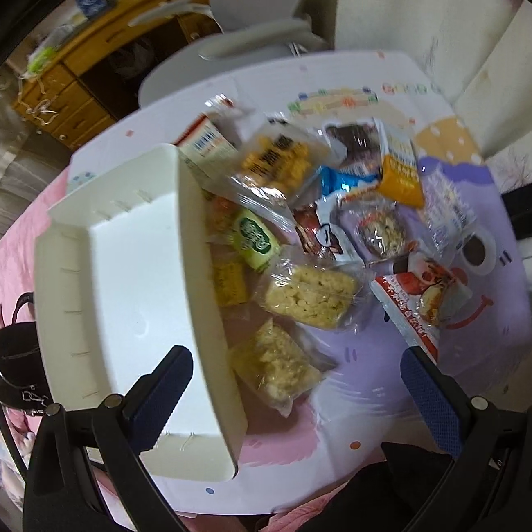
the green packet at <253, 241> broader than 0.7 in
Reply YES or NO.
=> YES.
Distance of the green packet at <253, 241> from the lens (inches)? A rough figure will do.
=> The depth is 10 in.
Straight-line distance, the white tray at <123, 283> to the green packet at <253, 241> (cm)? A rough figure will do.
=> Best guess: 19 cm.
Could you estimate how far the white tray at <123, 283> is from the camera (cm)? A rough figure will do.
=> Its depth is about 28 cm.
